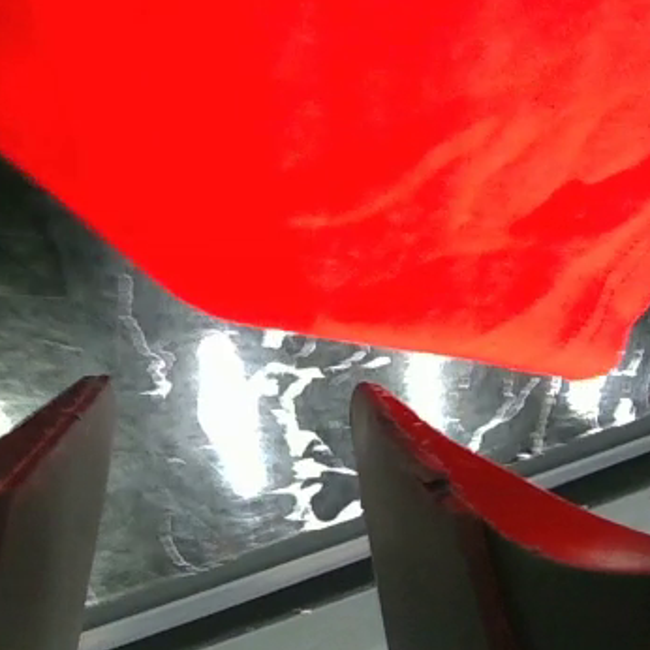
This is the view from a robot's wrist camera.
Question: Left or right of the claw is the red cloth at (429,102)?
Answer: Right, I think.

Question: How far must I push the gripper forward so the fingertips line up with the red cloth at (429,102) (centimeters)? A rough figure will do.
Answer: Something like 5 cm.

